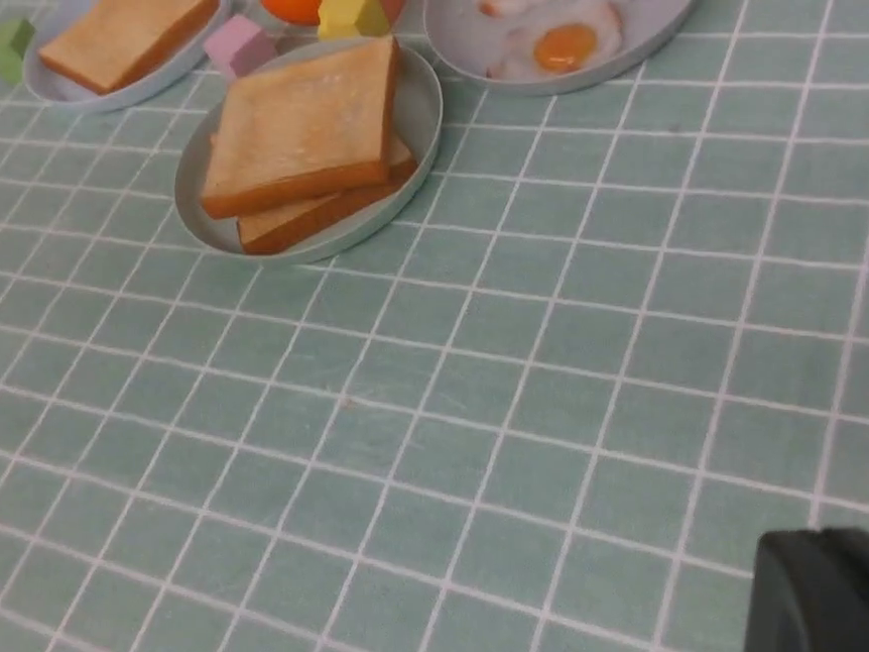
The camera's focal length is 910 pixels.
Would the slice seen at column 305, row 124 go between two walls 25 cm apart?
yes
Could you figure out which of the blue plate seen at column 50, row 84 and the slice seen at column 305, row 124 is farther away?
the blue plate
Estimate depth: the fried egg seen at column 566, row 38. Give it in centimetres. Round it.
58 cm
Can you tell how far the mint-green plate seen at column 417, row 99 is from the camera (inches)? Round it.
23 in
